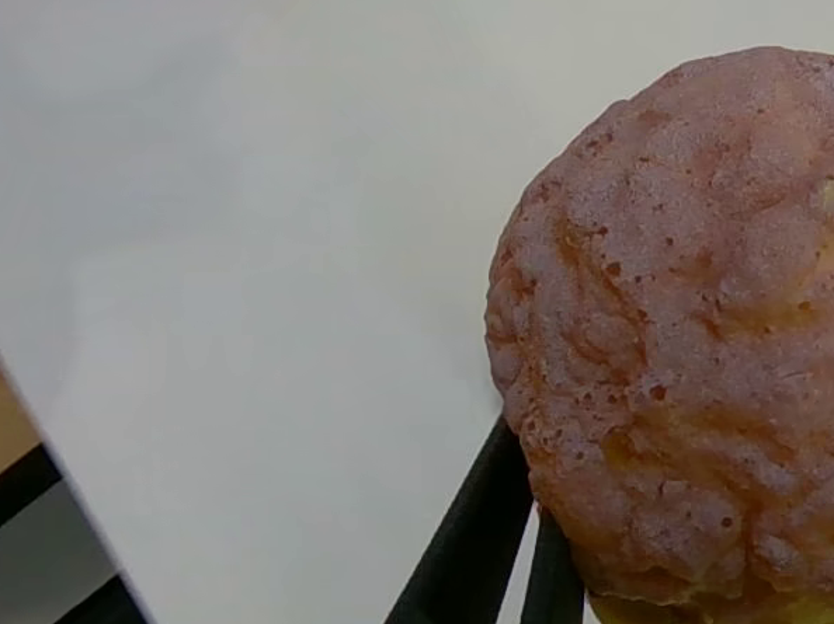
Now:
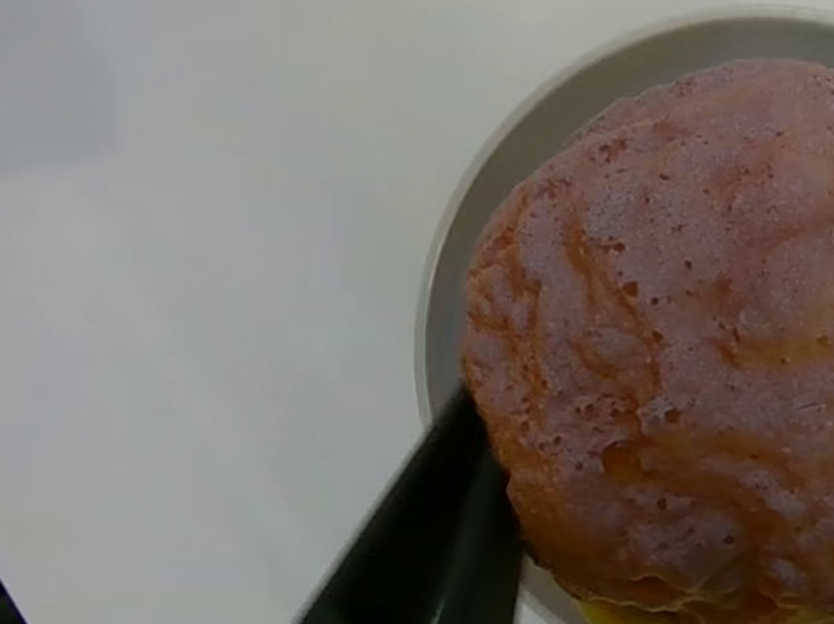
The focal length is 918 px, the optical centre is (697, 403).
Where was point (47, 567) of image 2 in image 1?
[160, 551]
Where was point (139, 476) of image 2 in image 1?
[238, 476]
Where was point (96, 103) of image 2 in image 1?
[210, 192]
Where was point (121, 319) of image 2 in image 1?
[226, 355]
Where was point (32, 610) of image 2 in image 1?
[147, 586]
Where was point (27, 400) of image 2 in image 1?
[148, 420]
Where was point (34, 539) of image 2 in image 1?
[150, 529]
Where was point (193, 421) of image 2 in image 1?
[282, 432]
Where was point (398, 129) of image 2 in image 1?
[447, 208]
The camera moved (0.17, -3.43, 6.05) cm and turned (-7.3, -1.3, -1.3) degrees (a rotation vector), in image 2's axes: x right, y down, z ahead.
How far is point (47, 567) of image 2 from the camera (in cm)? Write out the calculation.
Same point in image 1: (160, 551)
Lens distortion: too large to triangulate
Depth ≈ 22.0 cm
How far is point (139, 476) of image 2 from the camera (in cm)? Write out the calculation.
Same point in image 1: (238, 476)
Lens distortion: small
Corrected for the turn = (238, 476) rotated by (7.3, 1.3, 1.3) degrees = (264, 349)
Parallax in y = 349 - 476 = -127 px
Pixels from centre = 349 - 403 = -54 px
Depth = (focal length · move down - pixels from centre · move ahead) / parallax = (918 · (-3.43) - (-54) · 6.05) / (-127) = (-3148.74 - (-326.7)) / (-127) = -2822.04 / (-127) = 22.2 cm
